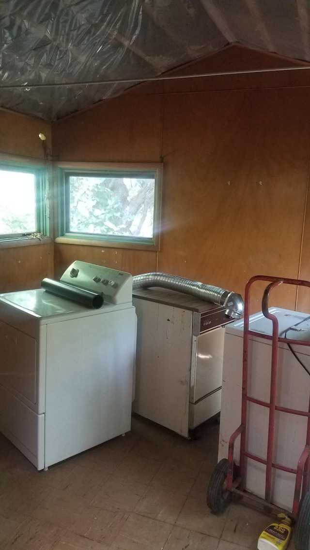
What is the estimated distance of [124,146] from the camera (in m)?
3.57

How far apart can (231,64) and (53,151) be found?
1812 mm

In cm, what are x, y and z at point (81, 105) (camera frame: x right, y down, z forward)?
(-66, -154, 357)

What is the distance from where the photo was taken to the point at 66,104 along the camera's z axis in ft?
11.4

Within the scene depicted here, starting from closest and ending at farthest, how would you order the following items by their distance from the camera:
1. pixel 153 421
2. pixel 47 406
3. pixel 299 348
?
1. pixel 299 348
2. pixel 47 406
3. pixel 153 421

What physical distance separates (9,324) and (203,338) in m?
1.17

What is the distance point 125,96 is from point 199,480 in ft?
10.1

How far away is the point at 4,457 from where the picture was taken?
2.34 m

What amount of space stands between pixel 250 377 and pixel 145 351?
0.91m

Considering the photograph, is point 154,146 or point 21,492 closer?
point 21,492

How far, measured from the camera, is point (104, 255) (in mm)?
3781

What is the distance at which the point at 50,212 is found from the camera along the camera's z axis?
3881 mm

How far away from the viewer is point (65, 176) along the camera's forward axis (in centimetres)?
390

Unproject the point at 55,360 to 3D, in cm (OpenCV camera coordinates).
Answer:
(-54, 47, 215)

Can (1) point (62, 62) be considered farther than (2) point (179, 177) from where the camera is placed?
No

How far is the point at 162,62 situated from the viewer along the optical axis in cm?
310

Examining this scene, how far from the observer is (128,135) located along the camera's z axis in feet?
11.6

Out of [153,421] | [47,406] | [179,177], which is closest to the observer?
[47,406]

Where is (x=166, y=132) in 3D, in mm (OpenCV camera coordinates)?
(102, -1236, 3408)

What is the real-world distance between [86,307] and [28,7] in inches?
66.1

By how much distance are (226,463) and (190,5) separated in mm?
2596

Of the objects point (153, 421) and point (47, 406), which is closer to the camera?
point (47, 406)

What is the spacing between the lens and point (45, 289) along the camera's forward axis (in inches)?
105
